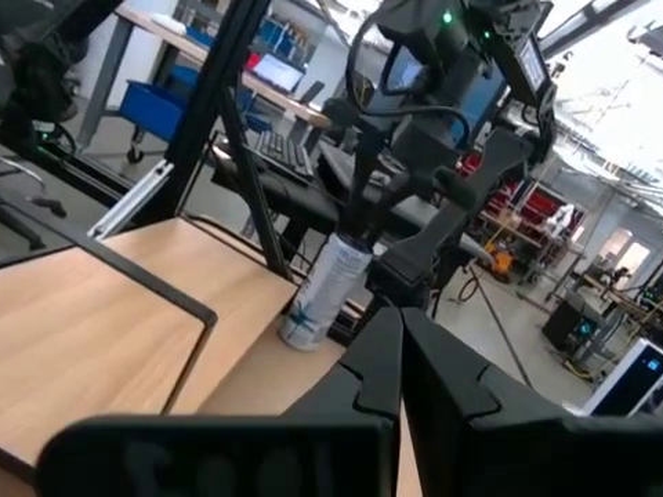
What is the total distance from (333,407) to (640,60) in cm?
411.1

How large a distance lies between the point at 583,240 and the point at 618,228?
1.126 ft

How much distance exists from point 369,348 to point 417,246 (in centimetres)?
55.1

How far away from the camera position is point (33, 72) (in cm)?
66.0

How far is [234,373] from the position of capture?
47.3 centimetres

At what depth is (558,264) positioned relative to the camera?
462.4cm

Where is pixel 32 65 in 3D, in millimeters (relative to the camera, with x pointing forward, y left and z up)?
(654, 420, 258)

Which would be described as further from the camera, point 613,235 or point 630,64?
point 613,235

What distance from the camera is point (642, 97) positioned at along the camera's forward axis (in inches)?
139.65

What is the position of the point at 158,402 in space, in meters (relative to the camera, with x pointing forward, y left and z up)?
(0.322, 0.122, -0.109)

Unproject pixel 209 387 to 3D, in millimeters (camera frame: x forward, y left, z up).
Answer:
(367, 98, -112)

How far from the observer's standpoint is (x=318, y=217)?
1054 millimetres

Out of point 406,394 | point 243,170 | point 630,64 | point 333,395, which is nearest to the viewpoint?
point 333,395

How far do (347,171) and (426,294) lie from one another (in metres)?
0.651

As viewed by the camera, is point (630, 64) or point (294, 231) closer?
point (294, 231)

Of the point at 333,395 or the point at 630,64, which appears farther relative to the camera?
the point at 630,64

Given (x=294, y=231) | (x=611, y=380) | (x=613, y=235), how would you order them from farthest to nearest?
(x=613, y=235) → (x=611, y=380) → (x=294, y=231)

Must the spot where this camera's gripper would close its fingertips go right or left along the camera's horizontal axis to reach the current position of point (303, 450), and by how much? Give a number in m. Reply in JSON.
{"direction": "left", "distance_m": 0.019}

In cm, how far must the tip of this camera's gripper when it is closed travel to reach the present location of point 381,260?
52.0

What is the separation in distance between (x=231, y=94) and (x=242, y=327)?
12.23 inches

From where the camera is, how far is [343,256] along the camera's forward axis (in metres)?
0.527

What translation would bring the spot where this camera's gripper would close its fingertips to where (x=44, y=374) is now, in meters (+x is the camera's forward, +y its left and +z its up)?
(0.193, 0.203, -0.063)

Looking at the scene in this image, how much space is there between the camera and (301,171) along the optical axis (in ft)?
3.776

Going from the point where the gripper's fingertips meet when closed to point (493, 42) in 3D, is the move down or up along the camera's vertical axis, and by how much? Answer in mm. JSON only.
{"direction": "up", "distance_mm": 220}

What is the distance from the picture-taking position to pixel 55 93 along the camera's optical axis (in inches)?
26.73

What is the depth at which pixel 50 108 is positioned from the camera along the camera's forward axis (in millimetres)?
688

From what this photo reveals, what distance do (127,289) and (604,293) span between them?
4.995 m
